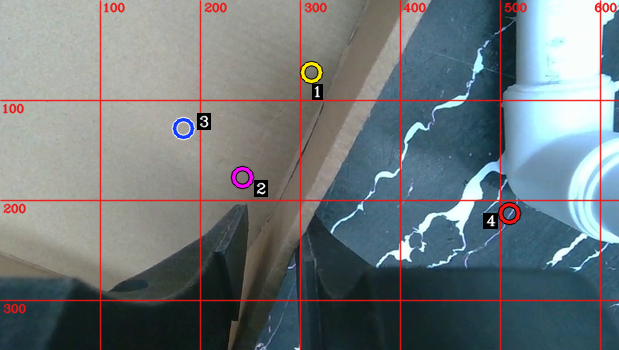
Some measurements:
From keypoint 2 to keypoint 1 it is 5.2 centimeters.
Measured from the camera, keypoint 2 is 16.5 centimeters away.
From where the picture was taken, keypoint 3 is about 15.9 centimeters away.
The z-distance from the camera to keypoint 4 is 17.6 centimeters.
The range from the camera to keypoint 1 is 15.6 centimeters.
